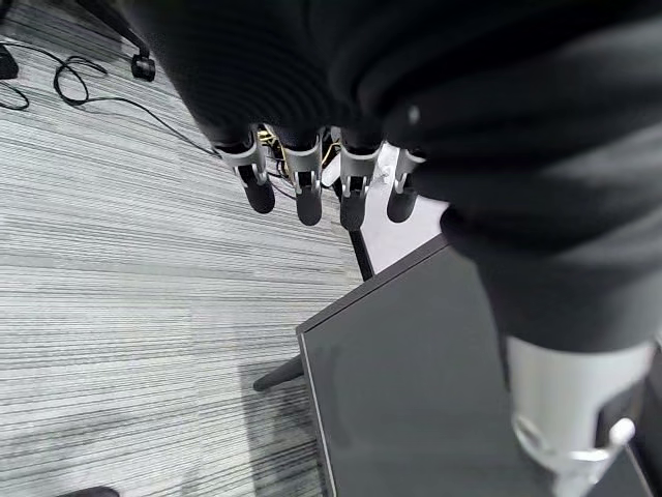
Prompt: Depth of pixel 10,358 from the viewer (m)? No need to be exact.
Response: 0.45

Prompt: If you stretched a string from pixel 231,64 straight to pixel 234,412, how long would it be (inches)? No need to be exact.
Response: 26

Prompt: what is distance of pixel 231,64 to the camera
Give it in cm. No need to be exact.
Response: 6

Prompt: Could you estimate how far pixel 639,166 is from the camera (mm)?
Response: 43

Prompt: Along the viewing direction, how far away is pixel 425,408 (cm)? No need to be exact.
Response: 34

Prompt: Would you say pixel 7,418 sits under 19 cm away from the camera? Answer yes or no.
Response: No

